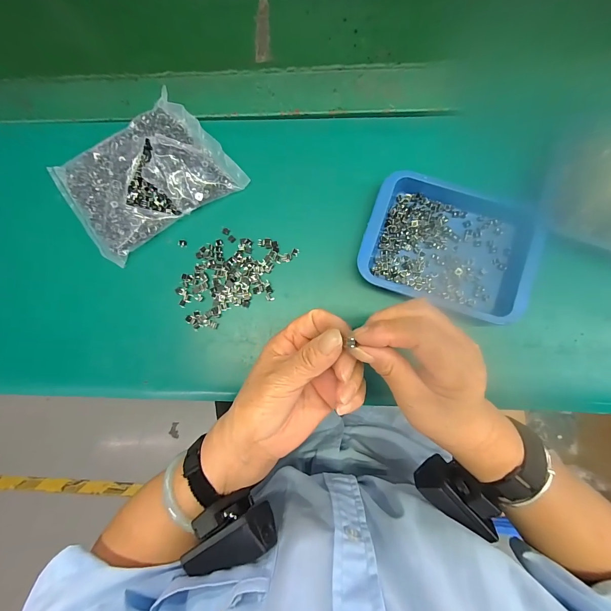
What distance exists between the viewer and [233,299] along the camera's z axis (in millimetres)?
313

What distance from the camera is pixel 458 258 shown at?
0.996 feet

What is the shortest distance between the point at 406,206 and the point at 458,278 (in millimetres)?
90

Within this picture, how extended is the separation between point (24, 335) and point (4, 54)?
90.5 centimetres

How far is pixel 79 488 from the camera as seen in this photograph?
104.9 cm

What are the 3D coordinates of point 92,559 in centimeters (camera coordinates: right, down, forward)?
(-15.8, 18.8, 22.8)

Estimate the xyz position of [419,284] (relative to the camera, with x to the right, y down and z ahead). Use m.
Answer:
(0.112, -0.021, 0.302)

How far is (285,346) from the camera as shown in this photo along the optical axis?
0.232 metres

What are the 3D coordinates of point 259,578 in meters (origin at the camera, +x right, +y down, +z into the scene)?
(-0.030, 0.174, 0.195)

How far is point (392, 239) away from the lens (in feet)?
1.010

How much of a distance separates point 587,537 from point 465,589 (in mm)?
115

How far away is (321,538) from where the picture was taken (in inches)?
8.09

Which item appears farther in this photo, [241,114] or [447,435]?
[241,114]

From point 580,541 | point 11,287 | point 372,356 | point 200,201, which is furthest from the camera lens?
point 11,287

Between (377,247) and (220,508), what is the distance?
0.855ft

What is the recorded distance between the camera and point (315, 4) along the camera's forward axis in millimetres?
351

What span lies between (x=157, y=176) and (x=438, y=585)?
1.269ft

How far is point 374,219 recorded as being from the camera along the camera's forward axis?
0.976 ft

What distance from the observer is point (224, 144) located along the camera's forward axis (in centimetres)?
32.4

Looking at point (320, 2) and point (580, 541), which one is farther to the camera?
point (320, 2)

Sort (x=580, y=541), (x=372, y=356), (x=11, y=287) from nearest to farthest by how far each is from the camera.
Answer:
(x=372, y=356) < (x=580, y=541) < (x=11, y=287)

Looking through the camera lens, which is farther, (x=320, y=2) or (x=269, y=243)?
(x=320, y=2)

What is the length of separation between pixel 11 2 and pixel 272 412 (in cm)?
79.0
